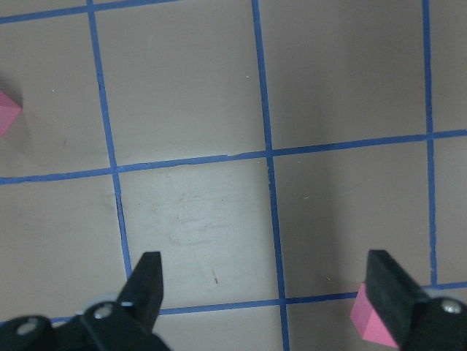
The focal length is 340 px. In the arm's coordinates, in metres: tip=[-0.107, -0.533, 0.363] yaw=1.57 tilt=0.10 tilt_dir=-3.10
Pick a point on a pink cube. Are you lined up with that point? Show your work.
Pink cube: pixel (372, 329)
Spot straight below the gripper: (253, 174)
Offset right in the picture ≈ 0.164 m
Offset up in the picture ≈ -0.217 m
Picture right, in the arm's axes = (cos(yaw), sin(yaw)) = (cos(1.57), sin(1.57)) = (0.001, 1.000)
Picture up, in the arm's axes = (-sin(yaw), cos(yaw)) = (-1.000, 0.001)
Move = offset right * picture right + offset up * picture up = 0.164 * (0.001, 1.000) + (-0.217) * (-1.000, 0.001) = (0.217, 0.164) m
New position = tip + move = (-0.107, -0.533) + (0.217, 0.164) = (0.110, -0.369) m
Distance to move = sqrt(0.217^2 + 0.164^2) = 0.272 m
Lined up (within 0.02 m)? 0.272 >= 0.02, so no
